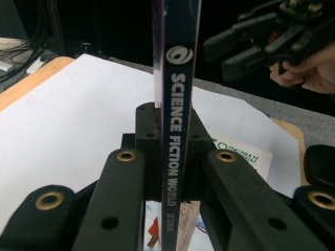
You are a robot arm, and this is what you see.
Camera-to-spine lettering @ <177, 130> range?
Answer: 70 millimetres
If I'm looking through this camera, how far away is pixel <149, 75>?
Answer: 519 millimetres
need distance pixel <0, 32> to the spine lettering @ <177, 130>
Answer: 2150 millimetres
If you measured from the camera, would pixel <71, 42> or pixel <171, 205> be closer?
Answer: pixel <171, 205>
